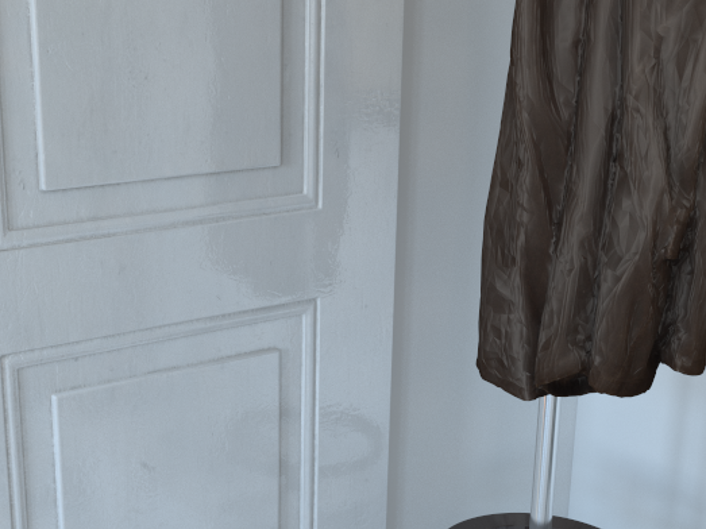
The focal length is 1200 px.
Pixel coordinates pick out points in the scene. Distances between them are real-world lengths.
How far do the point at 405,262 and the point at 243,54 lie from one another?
1.48ft

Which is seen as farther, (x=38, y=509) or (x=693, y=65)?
(x=38, y=509)

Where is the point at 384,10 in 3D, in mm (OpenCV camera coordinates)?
(36, -304, 1466)

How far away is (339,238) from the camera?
1494 mm

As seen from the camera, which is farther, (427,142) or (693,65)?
(427,142)

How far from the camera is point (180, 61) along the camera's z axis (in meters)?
1.31

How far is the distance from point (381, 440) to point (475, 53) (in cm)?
55

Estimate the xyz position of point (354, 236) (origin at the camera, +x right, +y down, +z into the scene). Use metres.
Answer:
(0.00, -0.03, 1.51)

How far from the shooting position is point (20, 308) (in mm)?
1241

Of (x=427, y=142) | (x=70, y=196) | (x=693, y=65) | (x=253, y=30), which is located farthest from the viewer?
(x=427, y=142)

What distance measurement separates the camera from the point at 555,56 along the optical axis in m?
1.24

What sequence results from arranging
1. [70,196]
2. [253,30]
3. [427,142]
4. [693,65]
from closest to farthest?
[693,65] < [70,196] < [253,30] < [427,142]

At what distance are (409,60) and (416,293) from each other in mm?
326

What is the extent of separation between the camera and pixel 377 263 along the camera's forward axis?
154cm

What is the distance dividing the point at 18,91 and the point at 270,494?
60 cm

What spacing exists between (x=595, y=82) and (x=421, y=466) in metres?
0.76

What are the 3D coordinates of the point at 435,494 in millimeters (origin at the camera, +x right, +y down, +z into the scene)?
(125, 351, 1821)

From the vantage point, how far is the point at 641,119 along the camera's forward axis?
120cm

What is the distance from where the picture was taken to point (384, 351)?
1578 mm

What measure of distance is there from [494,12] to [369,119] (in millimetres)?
322

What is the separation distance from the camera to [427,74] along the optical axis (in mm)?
1643

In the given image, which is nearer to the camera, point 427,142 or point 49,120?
point 49,120

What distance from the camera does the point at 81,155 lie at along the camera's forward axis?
4.11ft
